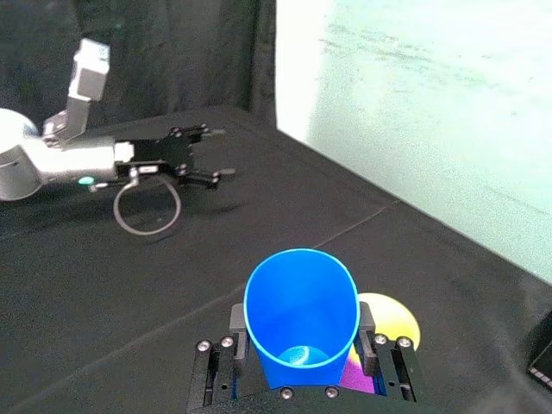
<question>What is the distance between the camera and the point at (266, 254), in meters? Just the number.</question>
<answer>0.46</answer>
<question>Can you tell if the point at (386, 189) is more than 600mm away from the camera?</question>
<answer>Yes</answer>
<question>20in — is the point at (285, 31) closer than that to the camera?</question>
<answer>No</answer>
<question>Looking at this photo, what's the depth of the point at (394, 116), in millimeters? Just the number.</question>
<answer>847</answer>
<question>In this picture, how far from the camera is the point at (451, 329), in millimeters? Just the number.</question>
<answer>371</answer>
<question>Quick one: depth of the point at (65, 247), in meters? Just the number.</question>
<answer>0.46</answer>
